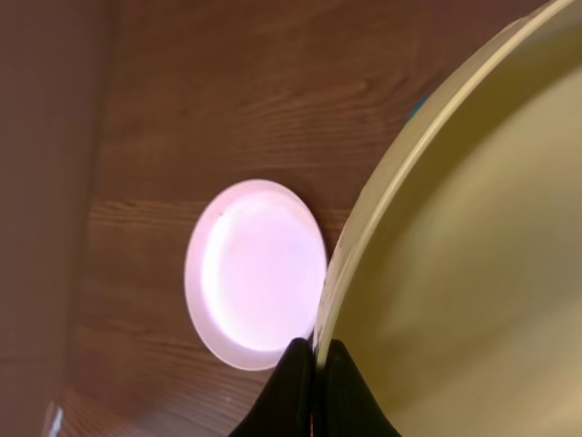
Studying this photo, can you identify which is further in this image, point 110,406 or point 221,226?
point 110,406

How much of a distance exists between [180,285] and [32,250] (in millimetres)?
246

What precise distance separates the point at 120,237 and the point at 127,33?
327 mm

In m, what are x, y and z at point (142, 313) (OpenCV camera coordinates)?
(-0.191, 0.123, 0.520)

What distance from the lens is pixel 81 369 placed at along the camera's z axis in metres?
0.587

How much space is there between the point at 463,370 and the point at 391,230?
0.062 meters

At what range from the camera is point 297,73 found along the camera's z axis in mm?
417

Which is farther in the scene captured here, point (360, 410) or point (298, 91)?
point (298, 91)

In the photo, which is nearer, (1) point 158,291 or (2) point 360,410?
(2) point 360,410

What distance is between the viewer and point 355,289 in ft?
0.343

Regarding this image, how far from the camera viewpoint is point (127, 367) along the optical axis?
0.524m

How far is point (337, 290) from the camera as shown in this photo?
85 mm

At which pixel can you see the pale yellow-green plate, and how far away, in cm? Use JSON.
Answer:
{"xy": [523, 231], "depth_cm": 11.8}

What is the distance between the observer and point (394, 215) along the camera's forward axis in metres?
0.103

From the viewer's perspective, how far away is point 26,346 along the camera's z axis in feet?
1.865

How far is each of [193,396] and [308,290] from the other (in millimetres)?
200

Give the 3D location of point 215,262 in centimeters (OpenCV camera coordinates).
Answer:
(-8.3, 4.9, 44.2)

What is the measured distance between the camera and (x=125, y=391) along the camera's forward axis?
20.50 inches
